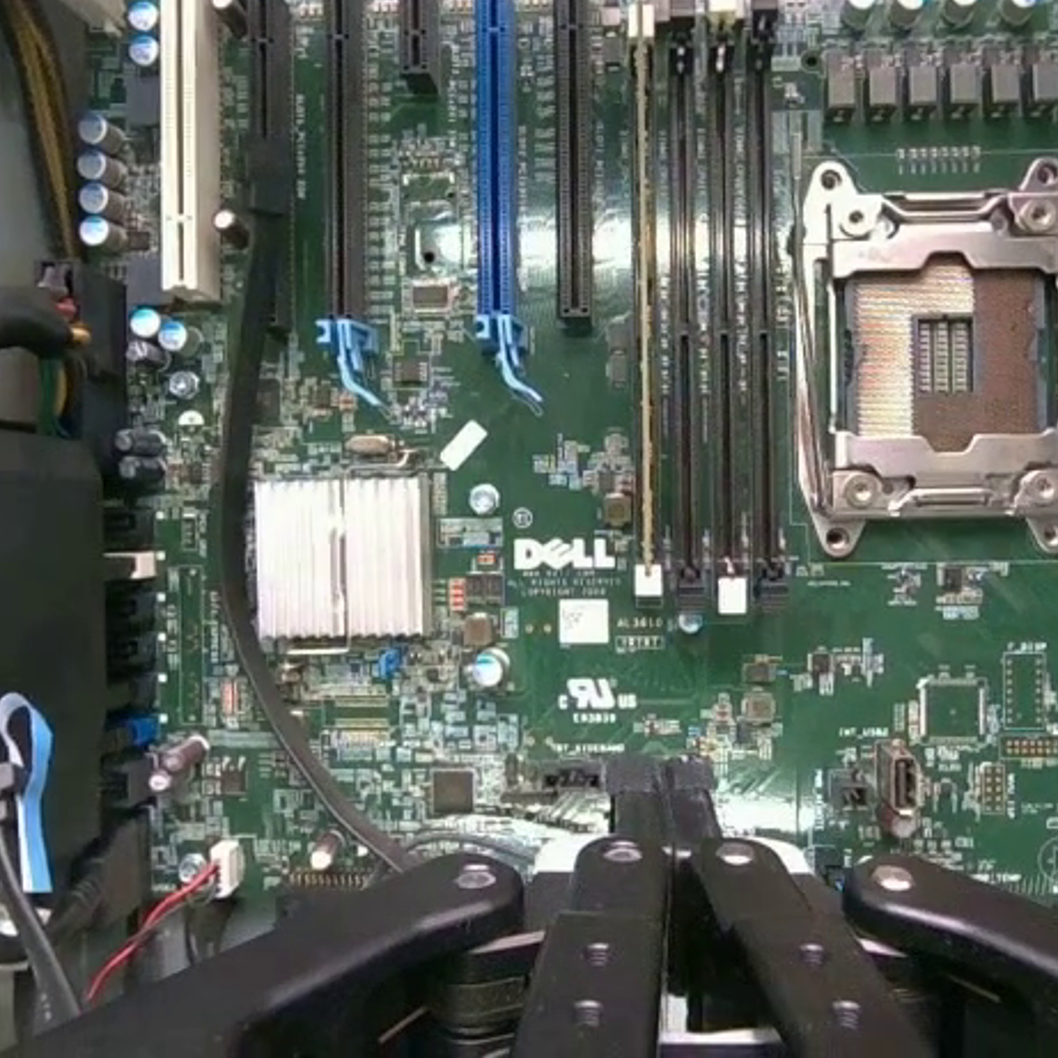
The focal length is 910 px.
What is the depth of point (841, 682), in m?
0.239
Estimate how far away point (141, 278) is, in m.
0.243
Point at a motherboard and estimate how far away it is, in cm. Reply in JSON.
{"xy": [751, 402], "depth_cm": 23.7}
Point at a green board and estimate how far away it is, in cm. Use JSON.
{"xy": [1010, 678], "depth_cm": 23.7}
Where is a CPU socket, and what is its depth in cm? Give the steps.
Pixel: (944, 386)
Edge pixels: (941, 193), (948, 517)
Span in the image = sqrt((948 - 941)^2 + (517 - 193)^2) = 324 px
Physical span ≈ 8.4 cm
Depth = focal length * physical span / span in the image = 910 * 8.4 / 324 = 23.6 cm
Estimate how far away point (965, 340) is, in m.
0.235
